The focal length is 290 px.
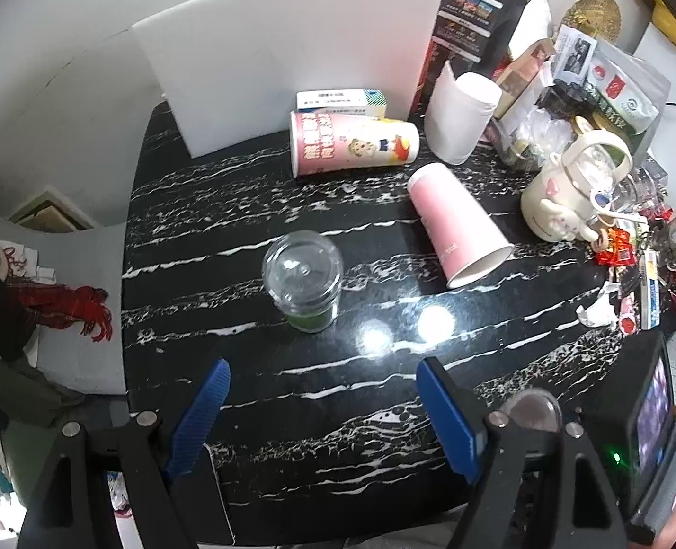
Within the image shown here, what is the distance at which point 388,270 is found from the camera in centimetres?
35.8

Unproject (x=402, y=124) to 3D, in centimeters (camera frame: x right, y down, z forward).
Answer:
(9.1, -20.8, 35.9)

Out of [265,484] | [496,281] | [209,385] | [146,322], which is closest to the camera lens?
[209,385]

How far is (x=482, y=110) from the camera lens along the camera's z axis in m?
0.310

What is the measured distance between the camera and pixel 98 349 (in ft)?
1.875

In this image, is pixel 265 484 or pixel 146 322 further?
pixel 146 322

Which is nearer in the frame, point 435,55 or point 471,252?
point 471,252

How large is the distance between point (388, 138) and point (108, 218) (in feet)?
3.188

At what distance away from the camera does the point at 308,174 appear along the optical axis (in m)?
0.403

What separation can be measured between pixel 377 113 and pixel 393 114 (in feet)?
0.228

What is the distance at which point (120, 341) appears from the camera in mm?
589

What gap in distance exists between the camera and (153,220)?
373mm

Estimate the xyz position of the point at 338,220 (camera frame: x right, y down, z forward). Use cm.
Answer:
(0.1, -7.1, 37.9)

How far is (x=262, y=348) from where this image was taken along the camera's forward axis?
32.1 cm

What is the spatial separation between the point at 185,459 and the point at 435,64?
0.557m

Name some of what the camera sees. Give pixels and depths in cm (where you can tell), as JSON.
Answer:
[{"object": "plain pink paper cup", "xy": [457, 222], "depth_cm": 30.1}, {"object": "green label", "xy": [312, 321]}, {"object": "white foam board", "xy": [290, 55], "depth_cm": 29.6}, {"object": "printed pink cup", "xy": [353, 141], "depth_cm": 34.2}]

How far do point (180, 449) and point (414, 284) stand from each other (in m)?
0.323

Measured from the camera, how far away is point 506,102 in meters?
0.368
